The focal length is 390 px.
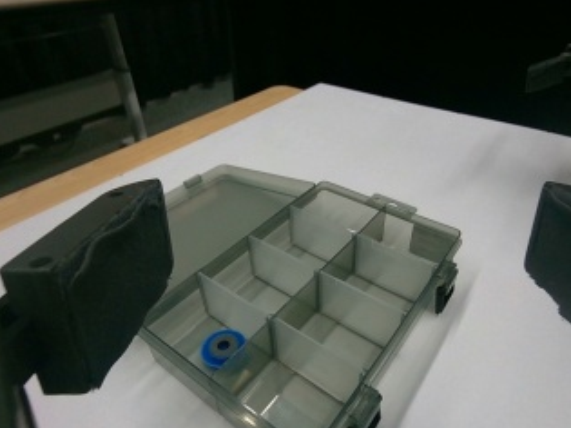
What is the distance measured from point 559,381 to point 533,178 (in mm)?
268

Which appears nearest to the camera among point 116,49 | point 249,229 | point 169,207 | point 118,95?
point 249,229

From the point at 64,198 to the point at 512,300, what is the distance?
44.8cm

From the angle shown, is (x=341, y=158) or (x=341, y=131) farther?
(x=341, y=131)

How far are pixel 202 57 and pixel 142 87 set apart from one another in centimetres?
47.6

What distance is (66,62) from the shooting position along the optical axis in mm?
1873

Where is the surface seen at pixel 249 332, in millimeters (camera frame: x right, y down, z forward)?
(-23, 78, 261)

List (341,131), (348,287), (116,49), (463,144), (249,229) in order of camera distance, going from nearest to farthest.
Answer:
(348,287)
(249,229)
(463,144)
(341,131)
(116,49)

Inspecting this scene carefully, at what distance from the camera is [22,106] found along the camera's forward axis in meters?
1.596

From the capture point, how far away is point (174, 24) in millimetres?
2472

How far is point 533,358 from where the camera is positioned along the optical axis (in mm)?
243

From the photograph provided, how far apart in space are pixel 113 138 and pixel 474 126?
200.5 cm

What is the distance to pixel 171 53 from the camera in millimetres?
2527

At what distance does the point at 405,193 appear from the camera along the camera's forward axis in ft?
1.352

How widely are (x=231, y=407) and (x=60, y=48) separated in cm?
207.2

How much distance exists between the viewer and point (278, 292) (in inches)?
11.99

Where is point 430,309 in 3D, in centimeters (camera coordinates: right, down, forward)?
(10.7, 7.0, 28.2)

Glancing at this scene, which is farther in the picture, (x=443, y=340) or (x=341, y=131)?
(x=341, y=131)

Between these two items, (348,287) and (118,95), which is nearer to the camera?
(348,287)

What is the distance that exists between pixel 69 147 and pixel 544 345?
7.396ft

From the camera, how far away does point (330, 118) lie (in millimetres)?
589

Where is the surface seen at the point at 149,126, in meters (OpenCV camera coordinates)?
(-0.773, -0.505, 2.331)

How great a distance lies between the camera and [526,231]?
0.349 m
